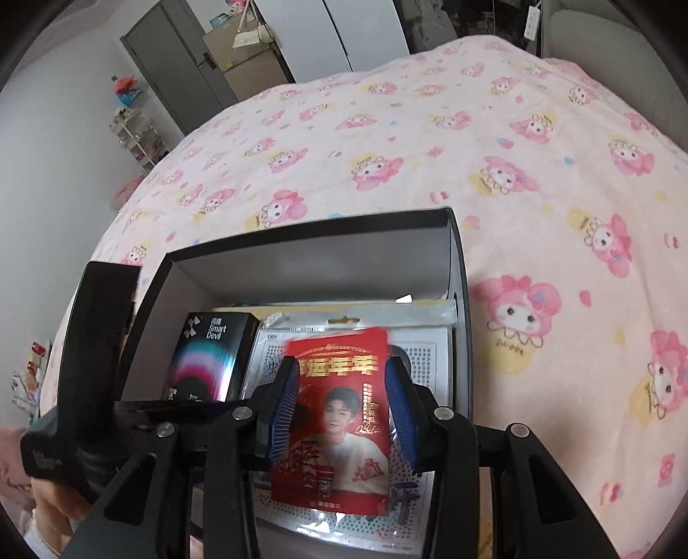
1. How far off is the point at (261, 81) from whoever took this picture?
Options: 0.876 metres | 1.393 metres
1.393 metres
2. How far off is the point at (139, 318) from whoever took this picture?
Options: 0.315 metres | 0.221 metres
0.221 metres
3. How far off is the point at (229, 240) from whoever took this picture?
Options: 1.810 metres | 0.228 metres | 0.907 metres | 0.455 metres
0.228 metres
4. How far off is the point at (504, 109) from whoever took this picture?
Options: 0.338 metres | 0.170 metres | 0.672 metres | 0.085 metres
0.338 metres
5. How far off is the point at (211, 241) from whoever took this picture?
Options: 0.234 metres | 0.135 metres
0.234 metres
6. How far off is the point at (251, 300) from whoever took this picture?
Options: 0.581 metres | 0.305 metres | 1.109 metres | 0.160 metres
0.305 metres
